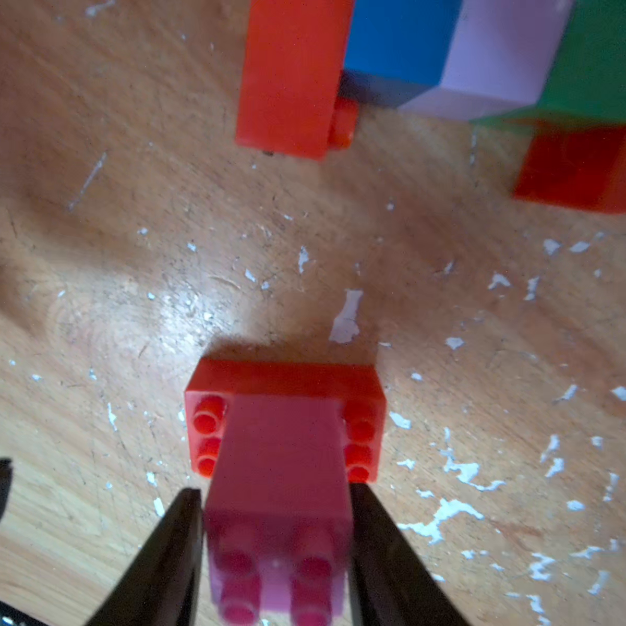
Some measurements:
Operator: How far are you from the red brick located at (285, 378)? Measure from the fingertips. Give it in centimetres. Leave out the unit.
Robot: 3.7
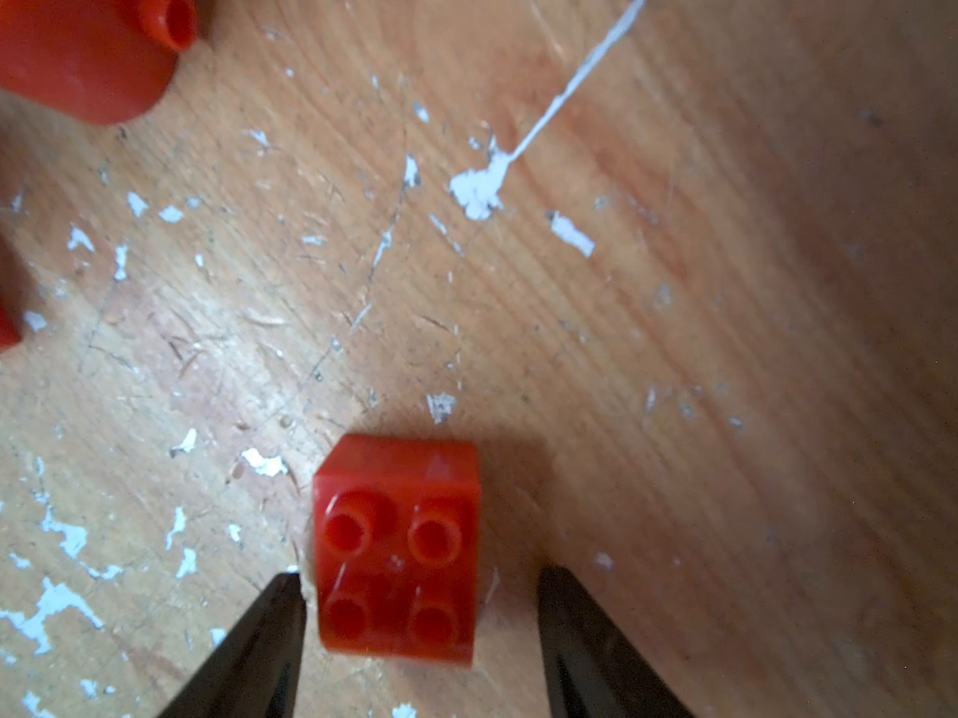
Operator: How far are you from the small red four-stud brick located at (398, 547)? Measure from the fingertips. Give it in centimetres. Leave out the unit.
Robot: 2.6
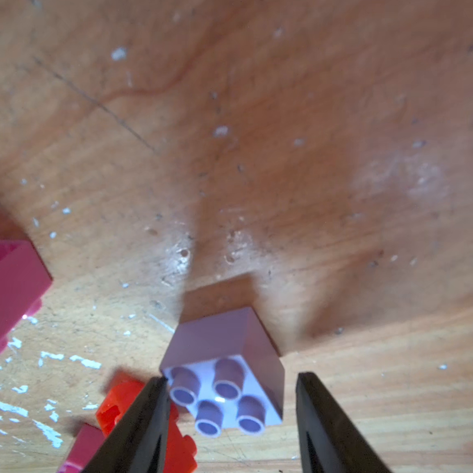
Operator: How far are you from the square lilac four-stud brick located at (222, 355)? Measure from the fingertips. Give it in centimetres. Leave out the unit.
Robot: 2.0
